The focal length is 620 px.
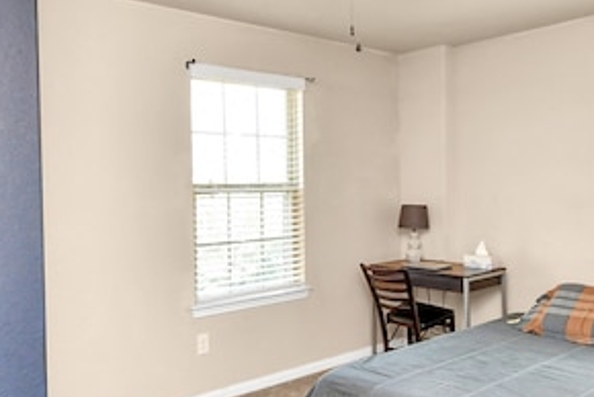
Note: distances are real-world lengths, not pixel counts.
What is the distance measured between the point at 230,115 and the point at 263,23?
66cm

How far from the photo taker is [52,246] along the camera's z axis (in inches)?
133

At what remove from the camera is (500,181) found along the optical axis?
454 cm

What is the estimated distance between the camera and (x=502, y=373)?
293cm

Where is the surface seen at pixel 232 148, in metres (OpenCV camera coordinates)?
(-0.42, -0.33, 4.10)

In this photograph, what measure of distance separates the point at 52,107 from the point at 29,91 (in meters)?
0.86

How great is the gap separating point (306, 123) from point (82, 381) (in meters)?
2.18

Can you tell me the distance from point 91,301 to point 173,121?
1.14m

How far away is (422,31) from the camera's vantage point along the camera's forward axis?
431 cm

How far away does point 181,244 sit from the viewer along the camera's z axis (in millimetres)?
3849

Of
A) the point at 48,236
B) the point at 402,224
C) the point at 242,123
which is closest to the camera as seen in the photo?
the point at 48,236

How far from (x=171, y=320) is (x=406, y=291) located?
5.10 feet

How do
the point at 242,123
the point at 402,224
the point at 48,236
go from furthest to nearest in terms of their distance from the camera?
the point at 402,224 → the point at 242,123 → the point at 48,236

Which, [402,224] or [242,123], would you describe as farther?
[402,224]

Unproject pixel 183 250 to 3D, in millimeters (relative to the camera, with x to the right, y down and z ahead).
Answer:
(-689, 314, 3856)

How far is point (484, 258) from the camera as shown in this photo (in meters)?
4.46

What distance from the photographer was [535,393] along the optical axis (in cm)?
264

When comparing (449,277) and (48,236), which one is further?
(449,277)

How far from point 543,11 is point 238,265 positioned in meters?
2.56

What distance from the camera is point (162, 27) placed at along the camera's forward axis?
12.3 ft

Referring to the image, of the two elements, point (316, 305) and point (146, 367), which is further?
point (316, 305)

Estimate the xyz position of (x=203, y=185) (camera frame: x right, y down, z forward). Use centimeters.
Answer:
(-58, -9, 397)

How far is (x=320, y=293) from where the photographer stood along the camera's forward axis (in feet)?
15.0
